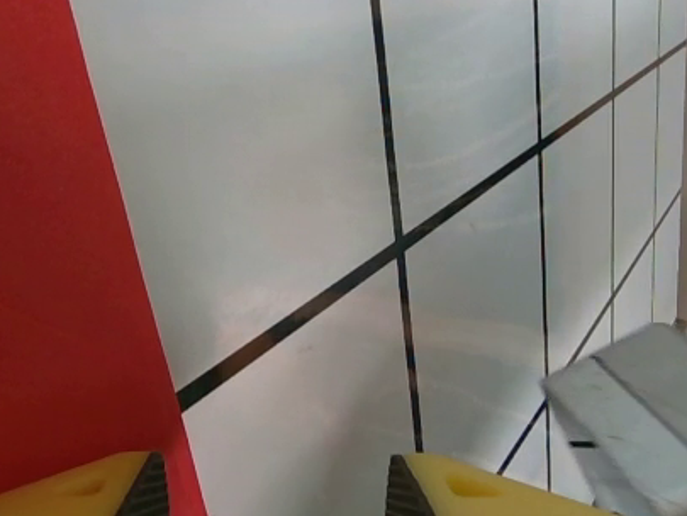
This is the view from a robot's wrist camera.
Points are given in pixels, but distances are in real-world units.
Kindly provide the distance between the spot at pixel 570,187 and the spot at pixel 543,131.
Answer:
Somewhere around 4.2 centimeters.
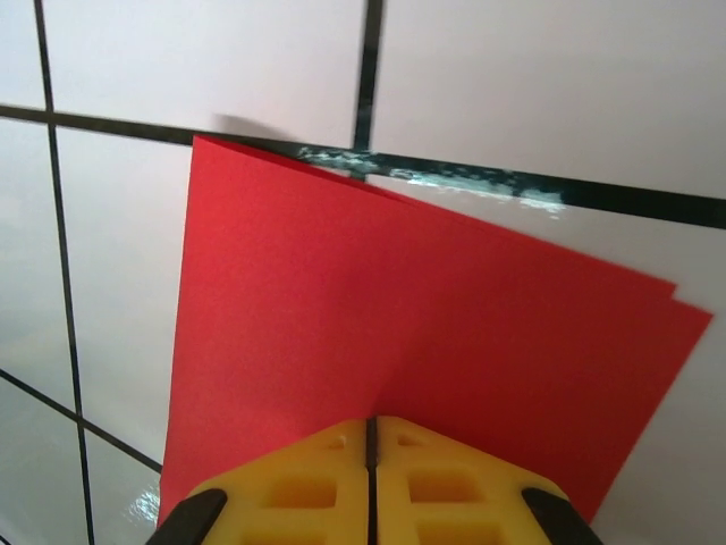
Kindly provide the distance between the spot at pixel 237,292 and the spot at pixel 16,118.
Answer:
Somewhere around 9.7 centimeters.
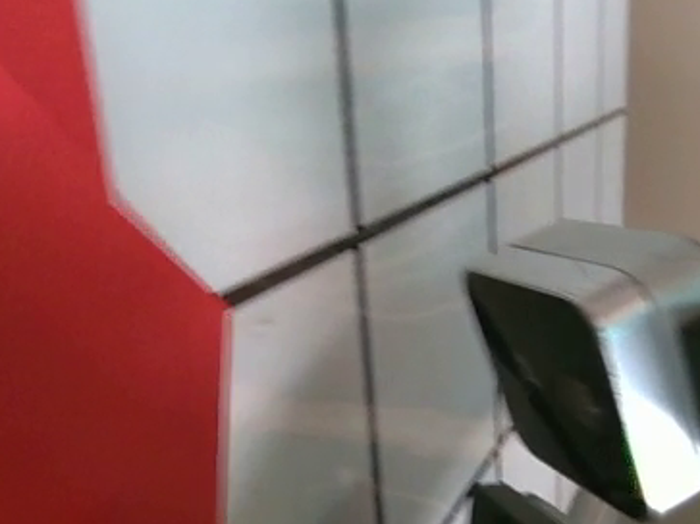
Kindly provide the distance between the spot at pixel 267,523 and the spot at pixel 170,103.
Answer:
Somewhere around 7.9 centimeters.
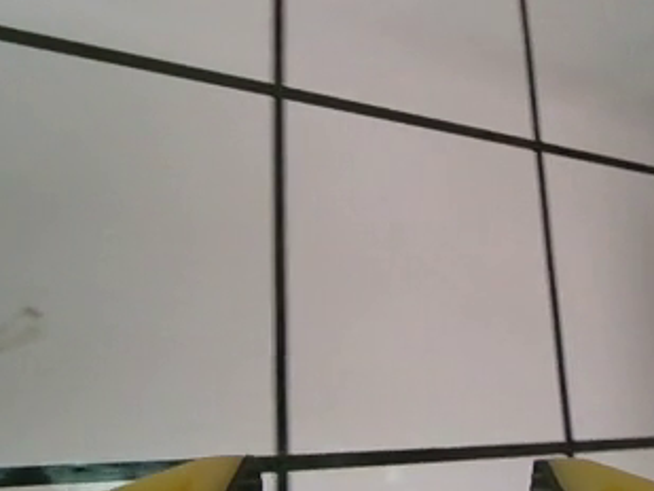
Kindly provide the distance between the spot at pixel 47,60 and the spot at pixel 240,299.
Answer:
Somewhere around 7.5 centimeters.
